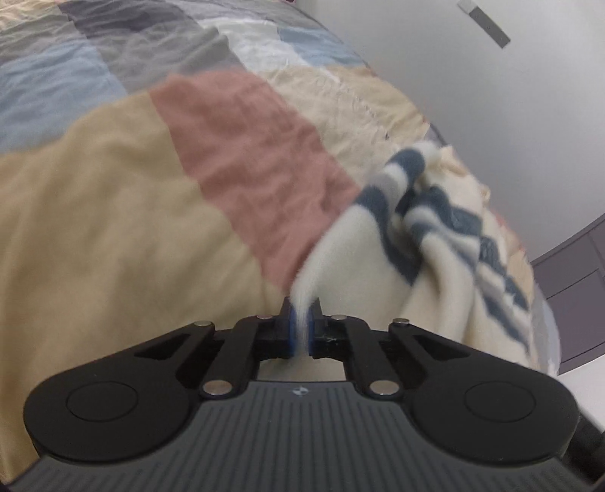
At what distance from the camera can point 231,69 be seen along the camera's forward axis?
29.0 centimetres

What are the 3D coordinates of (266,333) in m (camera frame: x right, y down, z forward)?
(-0.013, 0.035, 0.099)

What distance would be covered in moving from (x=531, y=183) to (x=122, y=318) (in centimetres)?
192.4

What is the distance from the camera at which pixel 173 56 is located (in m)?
0.253

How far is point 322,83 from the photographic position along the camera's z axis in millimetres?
425

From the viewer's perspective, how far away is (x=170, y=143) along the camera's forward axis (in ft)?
0.609

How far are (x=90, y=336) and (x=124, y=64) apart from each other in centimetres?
27.3

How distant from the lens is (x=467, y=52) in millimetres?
1103

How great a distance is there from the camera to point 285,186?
0.253 metres

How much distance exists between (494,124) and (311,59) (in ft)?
4.485

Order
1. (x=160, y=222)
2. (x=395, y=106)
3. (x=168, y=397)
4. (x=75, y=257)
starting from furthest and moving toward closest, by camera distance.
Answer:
1. (x=395, y=106)
2. (x=160, y=222)
3. (x=75, y=257)
4. (x=168, y=397)

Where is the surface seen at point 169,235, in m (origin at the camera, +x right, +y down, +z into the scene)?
(-0.080, -0.001, 0.158)

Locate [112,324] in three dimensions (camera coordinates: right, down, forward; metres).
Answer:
(-0.093, 0.043, 0.112)

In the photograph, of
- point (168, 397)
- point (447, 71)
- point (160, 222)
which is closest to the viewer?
point (168, 397)

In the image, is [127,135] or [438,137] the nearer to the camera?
[127,135]

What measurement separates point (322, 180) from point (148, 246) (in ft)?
0.634

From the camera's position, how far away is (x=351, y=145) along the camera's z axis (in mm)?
365

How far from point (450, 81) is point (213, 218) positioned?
1.636m

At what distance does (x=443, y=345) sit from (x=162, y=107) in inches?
9.22

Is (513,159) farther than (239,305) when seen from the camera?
Yes

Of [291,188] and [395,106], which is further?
[395,106]

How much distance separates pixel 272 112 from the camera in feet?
0.929

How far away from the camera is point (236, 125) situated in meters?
0.243
